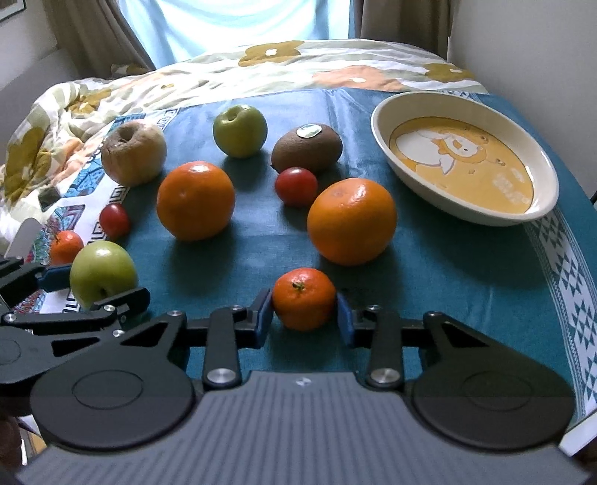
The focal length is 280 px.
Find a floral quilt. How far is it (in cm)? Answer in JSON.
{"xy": [224, 75], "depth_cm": 93.3}
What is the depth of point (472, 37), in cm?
86.2
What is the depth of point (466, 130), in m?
0.274
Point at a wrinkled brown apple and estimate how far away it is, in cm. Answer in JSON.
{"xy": [133, 154], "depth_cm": 22.4}
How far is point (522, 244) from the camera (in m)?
0.183
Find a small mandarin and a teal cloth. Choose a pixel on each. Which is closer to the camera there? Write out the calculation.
Small mandarin: at (304, 299), depth ≈ 12.7 cm
Teal cloth: at (429, 284), depth ≈ 17.2 cm
Compare the depths: 12.7 < 17.2
Closer: small mandarin
